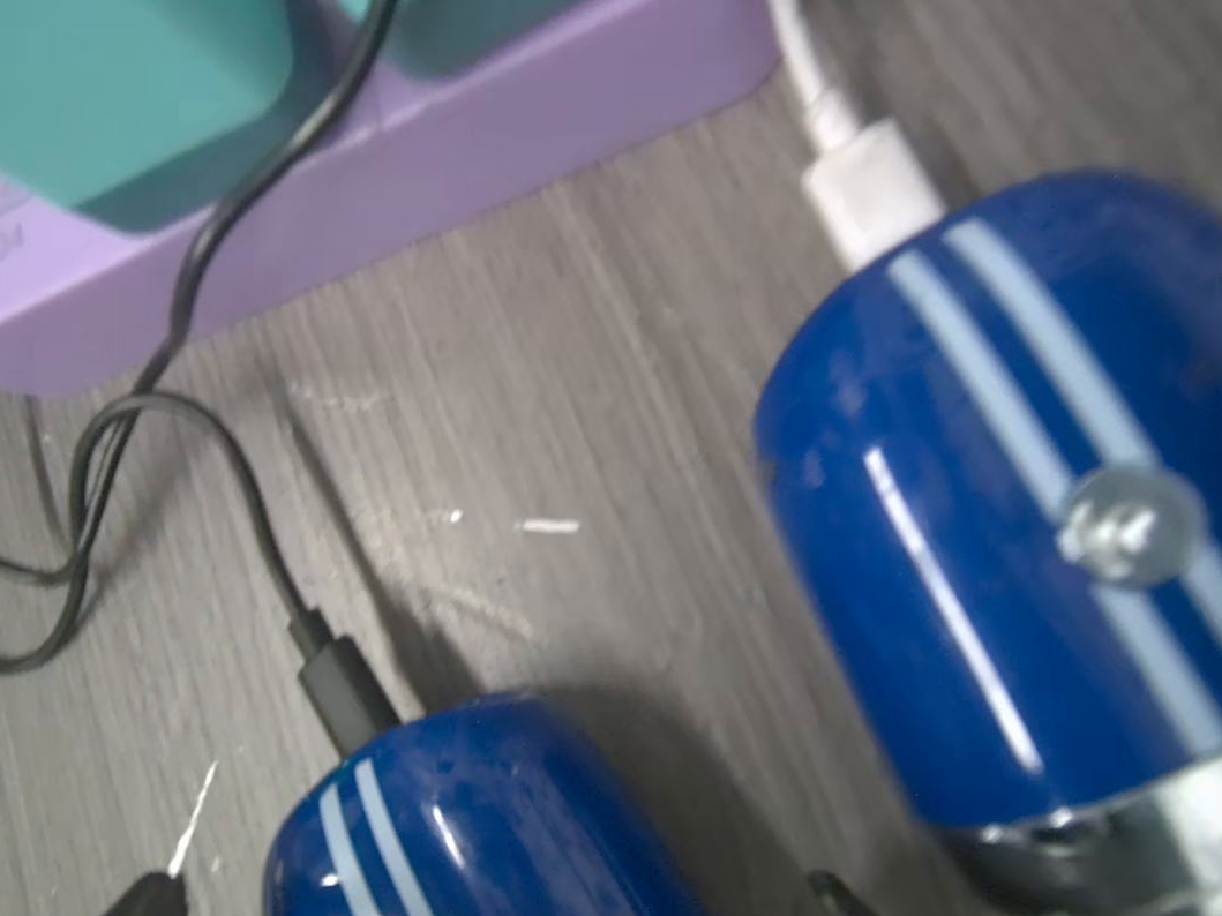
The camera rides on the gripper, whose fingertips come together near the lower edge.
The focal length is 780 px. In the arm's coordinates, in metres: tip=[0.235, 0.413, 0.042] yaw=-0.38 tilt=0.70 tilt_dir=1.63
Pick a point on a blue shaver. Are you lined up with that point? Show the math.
Blue shaver: pixel (1214, 670)
Spot straight below the gripper: (516, 908)
Gap right in the picture ≈ 0.067 m
Gap up in the picture ≈ 0.030 m
Picture right, in the arm's axes = (cos(yaw), sin(yaw)) = (cos(-0.38), sin(-0.38)) = (0.929, -0.371)
Picture up, in the arm's axes = (-sin(yaw), cos(yaw)) = (0.371, 0.929)
Move = gap right × picture right + gap up × picture up = 0.067 × (0.929, -0.371) + 0.030 × (0.371, 0.929) = (0.073, 0.003) m
Target = tip + move = (0.235, 0.413) + (0.073, 0.003) = (0.308, 0.416) m
Distance to move = √(0.073² + 0.003²) = 0.073 m
Lined up (within 0.02 m)? 0.073 ≥ 0.02, so no
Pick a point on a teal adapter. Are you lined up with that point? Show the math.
Teal adapter: pixel (60, 2)
Spot straight below the gripper: (516, 908)
Gap right in the picture ≈ -0.035 m
Gap up in the picture ≈ 0.090 m
Picture right, in the arm's axes = (cos(yaw), sin(yaw)) = (cos(-0.38), sin(-0.38)) = (0.929, -0.371)
Picture up, in the arm's axes = (-sin(yaw), cos(yaw)) = (0.371, 0.929)
Move = gap right × picture right + gap up × picture up = -0.035 × (0.929, -0.371) + 0.090 × (0.371, 0.929) = (0.001, 0.097) m
Target = tip + move = (0.235, 0.413) + (0.001, 0.097) = (0.236, 0.510) m
Distance to move = √(0.001² + 0.097²) = 0.097 m
Lined up (within 0.02 m)? 0.097 ≥ 0.02, so no
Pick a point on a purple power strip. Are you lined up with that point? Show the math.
Purple power strip: pixel (14, 295)
Spot straight below the gripper: (516, 908)
Gap right in the picture ≈ -0.083 m
Gap up in the picture ≈ 0.079 m
Picture right, in the arm's axes = (cos(yaw), sin(yaw)) = (cos(-0.38), sin(-0.38)) = (0.929, -0.371)
Picture up, in the arm's axes = (-sin(yaw), cos(yaw)) = (0.371, 0.929)
Move = gap right × picture right + gap up × picture up = -0.083 × (0.929, -0.371) + 0.079 × (0.371, 0.929) = (-0.048, 0.104) m
Target = tip + move = (0.235, 0.413) + (-0.048, 0.104) = (0.187, 0.517) m
Distance to move = √((-0.048)² + 0.104²) = 0.115 m
Lined up (within 0.02 m)? 0.115 ≥ 0.02, so no
